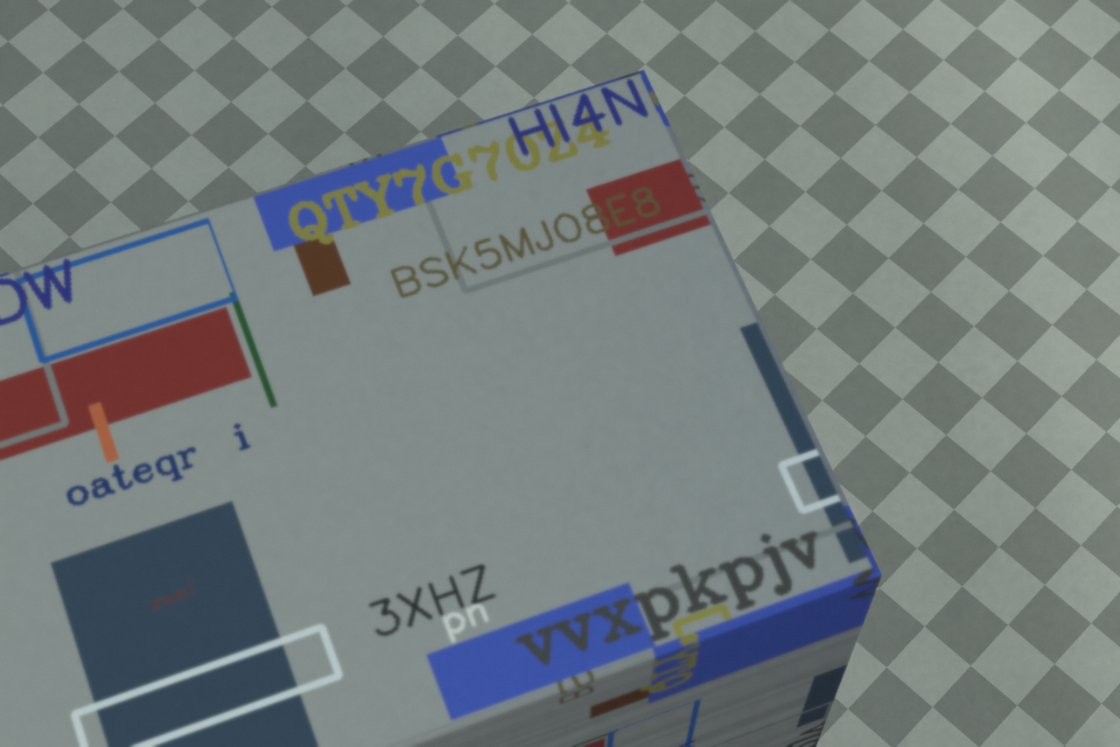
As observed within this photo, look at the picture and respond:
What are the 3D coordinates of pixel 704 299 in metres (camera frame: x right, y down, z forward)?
(0.015, -0.008, 0.249)

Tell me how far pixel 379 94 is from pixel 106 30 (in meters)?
0.055

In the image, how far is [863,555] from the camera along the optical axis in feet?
0.776

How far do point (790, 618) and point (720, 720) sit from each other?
28mm

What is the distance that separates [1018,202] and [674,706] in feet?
0.719

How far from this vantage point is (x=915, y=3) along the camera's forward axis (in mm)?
464

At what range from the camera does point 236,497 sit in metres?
0.238

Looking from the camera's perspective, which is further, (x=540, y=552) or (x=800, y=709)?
(x=800, y=709)

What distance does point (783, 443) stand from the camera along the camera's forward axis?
24.2cm

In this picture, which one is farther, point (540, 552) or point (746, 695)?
point (746, 695)

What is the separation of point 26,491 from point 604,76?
237mm

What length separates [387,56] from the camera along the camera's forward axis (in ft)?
1.500

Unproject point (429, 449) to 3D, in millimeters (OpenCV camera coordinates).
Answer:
(-13, 8, 241)

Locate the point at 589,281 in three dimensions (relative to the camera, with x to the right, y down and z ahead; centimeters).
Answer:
(0.3, -1.0, 24.9)

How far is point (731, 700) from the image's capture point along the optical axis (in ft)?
0.840

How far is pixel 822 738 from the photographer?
1.312ft

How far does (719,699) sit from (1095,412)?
0.629 feet

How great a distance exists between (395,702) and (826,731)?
18.4cm

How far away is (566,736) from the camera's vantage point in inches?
9.64

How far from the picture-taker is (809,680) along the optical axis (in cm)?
26.1
